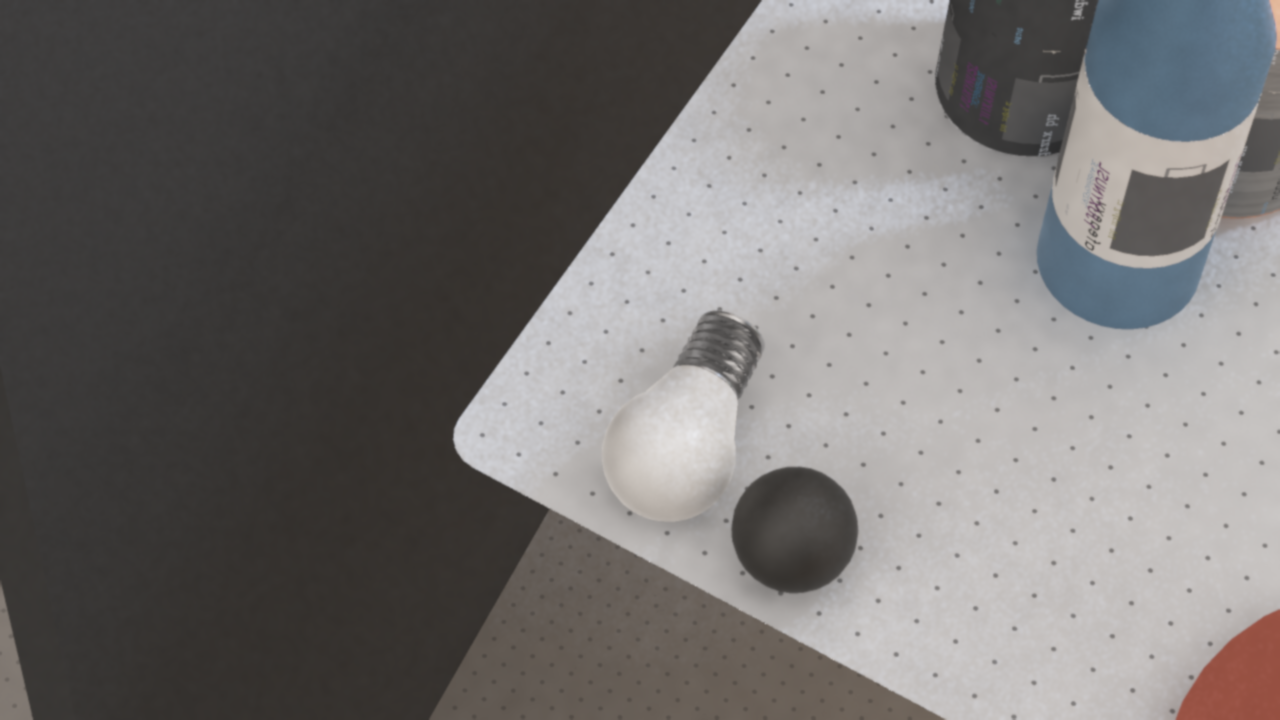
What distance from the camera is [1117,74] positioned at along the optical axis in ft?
3.720

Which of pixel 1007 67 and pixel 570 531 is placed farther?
pixel 570 531

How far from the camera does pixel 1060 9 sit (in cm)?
120.2

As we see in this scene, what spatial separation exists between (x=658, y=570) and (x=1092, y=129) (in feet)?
2.456

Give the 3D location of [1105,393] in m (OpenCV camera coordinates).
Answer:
(0.165, 0.012, 1.228)

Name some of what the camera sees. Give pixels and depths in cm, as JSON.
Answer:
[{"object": "bulb", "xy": [684, 424], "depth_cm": 116.1}]

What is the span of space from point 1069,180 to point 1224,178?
0.177ft

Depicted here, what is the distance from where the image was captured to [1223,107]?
3.718 feet

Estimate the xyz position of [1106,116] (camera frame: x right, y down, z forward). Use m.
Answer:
(0.155, -0.081, 1.153)

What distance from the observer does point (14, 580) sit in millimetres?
1191

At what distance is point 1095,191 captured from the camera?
1.185 meters

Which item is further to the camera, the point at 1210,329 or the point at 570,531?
the point at 570,531

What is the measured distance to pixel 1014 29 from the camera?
1.217m

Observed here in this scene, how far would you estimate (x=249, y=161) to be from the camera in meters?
1.202

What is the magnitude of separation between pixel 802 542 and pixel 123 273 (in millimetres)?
239

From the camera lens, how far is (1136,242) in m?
1.197

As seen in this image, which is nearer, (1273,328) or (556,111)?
(1273,328)

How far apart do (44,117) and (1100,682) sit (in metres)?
0.404
